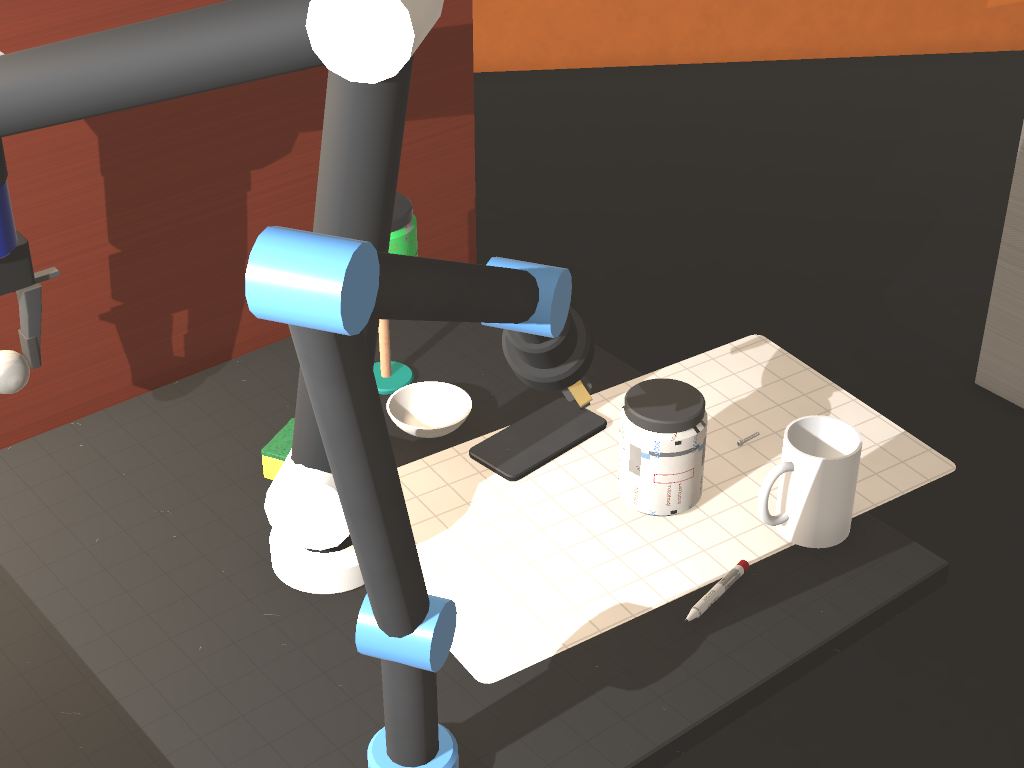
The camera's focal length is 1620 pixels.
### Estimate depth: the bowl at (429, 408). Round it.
1.8 m.

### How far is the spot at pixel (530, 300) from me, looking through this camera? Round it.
1.3 m.

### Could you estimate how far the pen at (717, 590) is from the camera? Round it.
1.5 m.

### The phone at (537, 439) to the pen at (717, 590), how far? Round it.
0.3 m.

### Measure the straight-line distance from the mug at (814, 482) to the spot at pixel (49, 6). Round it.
0.9 m.

